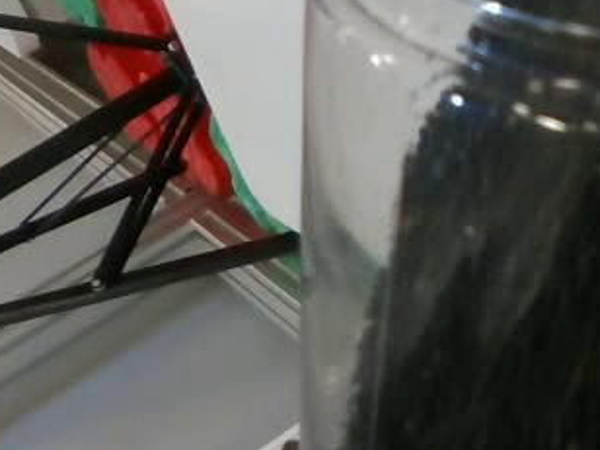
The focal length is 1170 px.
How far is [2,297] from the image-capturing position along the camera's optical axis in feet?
3.762

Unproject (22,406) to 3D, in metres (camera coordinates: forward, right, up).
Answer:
(1.056, -0.252, -0.165)

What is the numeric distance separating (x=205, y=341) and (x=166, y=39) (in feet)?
0.942

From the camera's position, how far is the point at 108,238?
1159mm

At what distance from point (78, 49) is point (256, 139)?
70.2 centimetres

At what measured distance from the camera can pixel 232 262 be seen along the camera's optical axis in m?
0.812

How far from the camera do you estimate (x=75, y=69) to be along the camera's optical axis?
4.706 ft

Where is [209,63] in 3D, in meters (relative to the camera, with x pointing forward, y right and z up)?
(0.750, -0.057, 0.102)

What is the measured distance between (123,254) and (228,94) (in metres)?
0.154

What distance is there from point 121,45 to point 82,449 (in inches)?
13.38

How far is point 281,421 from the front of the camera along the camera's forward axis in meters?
0.937

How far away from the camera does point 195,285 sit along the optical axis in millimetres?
1126

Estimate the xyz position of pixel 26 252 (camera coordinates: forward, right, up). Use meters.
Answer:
(1.191, -0.279, -0.028)

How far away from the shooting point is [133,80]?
1127 mm

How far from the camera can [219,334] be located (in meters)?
1.056

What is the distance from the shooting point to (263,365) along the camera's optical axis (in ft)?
3.285
